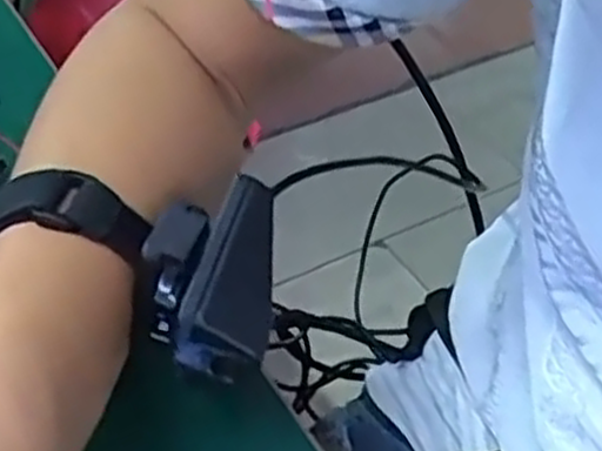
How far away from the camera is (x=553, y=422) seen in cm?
37.4

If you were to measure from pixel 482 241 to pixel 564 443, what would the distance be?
0.147m

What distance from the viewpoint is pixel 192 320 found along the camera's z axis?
10.49 inches

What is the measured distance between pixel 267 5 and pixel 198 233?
89 mm

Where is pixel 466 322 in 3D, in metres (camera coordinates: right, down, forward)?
(0.084, 0.049, 0.458)

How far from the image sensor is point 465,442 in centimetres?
42.8

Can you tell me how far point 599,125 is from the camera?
285mm

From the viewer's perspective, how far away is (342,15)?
1.047 ft

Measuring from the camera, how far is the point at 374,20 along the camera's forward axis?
325 mm

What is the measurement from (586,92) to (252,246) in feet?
0.377

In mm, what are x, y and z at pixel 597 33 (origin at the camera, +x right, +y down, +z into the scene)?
(87, -56, 269)

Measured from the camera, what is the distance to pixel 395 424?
46.5cm

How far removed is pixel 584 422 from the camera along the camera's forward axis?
1.206 feet

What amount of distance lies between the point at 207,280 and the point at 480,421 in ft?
0.673

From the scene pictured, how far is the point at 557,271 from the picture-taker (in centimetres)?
34.5

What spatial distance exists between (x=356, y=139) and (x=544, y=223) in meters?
0.503

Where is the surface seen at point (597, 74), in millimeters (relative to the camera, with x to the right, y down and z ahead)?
(90, -46, 277)

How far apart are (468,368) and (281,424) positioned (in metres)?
0.161
